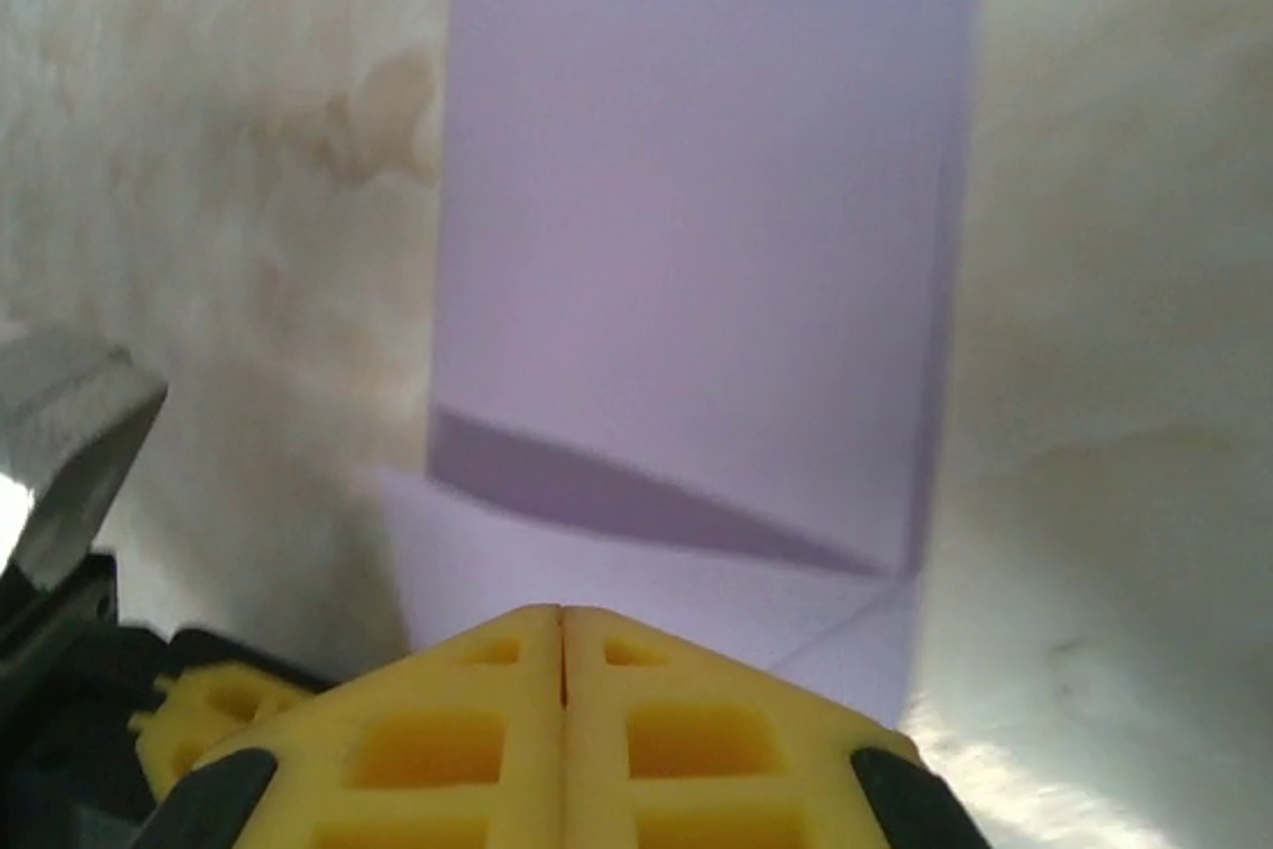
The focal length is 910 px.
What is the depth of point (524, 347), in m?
0.162
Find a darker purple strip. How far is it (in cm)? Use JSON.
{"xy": [535, 478], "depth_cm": 16.0}
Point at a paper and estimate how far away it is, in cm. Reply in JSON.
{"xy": [707, 86], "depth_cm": 13.5}
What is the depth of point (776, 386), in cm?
12.7
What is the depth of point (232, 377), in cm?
23.9
